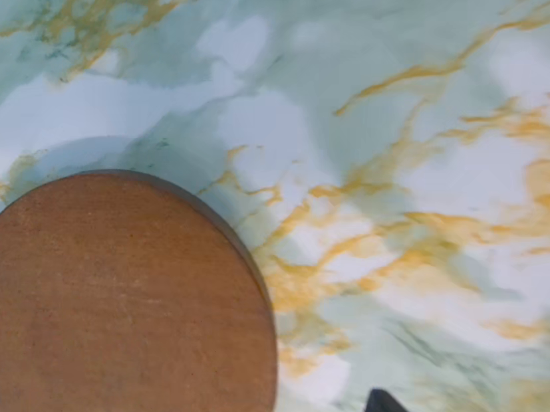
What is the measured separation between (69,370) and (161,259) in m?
0.050

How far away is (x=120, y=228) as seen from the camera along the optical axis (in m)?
0.134

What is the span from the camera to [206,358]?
14.2 cm

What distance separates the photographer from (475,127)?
0.140 m

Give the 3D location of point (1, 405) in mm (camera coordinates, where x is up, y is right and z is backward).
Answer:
(-66, -96, -147)

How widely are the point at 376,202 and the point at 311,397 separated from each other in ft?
0.204

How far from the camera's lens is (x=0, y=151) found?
14.0cm

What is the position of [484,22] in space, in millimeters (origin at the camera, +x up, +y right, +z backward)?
(48, 55, -135)

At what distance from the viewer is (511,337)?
0.494ft

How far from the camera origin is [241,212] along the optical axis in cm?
14.5

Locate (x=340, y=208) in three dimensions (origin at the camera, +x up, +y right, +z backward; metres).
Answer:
(0.000, 0.018, -0.144)

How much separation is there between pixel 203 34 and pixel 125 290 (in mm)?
79

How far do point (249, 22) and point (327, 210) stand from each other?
59 mm

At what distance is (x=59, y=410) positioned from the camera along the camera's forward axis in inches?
5.78

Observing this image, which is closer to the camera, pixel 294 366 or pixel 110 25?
pixel 110 25

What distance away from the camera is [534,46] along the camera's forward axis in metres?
0.136

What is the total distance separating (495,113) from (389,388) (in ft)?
0.268

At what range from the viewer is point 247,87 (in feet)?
0.450

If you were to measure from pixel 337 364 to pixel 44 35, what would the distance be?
13.8 cm
